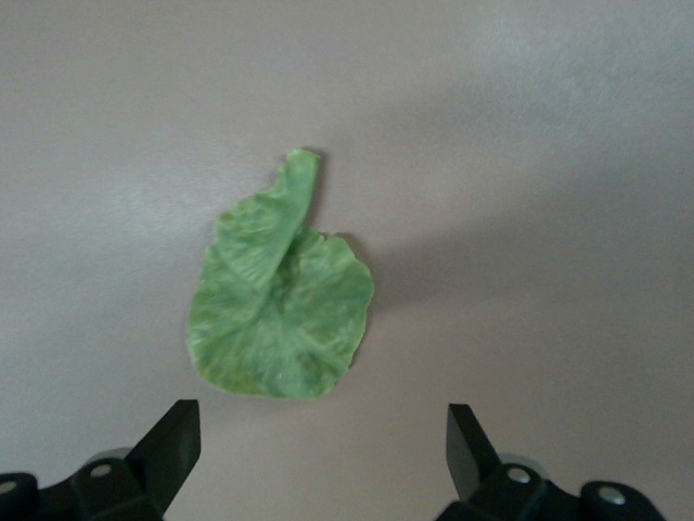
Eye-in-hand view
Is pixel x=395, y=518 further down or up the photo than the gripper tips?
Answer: down
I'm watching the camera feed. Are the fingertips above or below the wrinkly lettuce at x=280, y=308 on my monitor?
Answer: below
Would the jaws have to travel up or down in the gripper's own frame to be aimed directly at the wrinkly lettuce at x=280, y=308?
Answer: up
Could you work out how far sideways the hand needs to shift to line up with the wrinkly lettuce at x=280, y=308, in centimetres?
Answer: left by 3.1
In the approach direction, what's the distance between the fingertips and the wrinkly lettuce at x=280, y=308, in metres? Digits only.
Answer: 0.083
